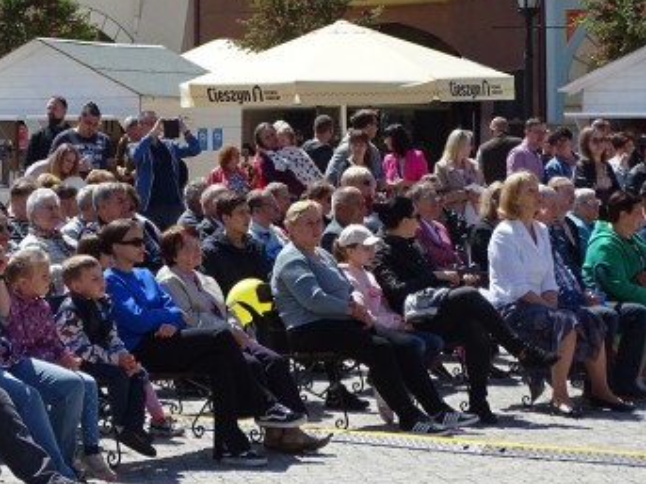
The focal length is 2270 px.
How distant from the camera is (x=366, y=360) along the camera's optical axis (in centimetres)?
1265

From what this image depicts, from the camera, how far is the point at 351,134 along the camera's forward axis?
735 inches

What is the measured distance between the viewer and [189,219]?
53.1ft

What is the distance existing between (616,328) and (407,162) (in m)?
5.93

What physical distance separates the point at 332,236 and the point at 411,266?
2.95 feet

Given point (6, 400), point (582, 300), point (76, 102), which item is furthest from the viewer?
point (76, 102)

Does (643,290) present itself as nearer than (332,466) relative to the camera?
No

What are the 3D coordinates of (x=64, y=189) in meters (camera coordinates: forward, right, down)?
(14.55, -1.66, -0.34)

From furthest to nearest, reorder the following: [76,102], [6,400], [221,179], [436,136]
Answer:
[436,136] → [76,102] → [221,179] → [6,400]

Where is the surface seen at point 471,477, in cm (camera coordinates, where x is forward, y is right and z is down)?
(1109, 72, 114)

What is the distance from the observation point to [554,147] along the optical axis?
1937cm

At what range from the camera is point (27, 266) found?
10.8 meters

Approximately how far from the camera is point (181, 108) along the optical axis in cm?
2587

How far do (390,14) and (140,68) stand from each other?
949cm

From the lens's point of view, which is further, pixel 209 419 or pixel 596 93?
pixel 596 93

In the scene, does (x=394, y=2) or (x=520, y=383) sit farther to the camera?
(x=394, y=2)

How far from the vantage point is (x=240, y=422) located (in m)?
12.9

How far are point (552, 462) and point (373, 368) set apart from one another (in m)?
1.46

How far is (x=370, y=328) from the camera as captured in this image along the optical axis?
12.8m

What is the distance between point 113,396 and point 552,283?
3728 mm

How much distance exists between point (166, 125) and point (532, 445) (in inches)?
459

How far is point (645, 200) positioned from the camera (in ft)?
51.3

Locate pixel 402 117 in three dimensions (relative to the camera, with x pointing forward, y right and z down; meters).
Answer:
(32.92, 1.15, -1.80)
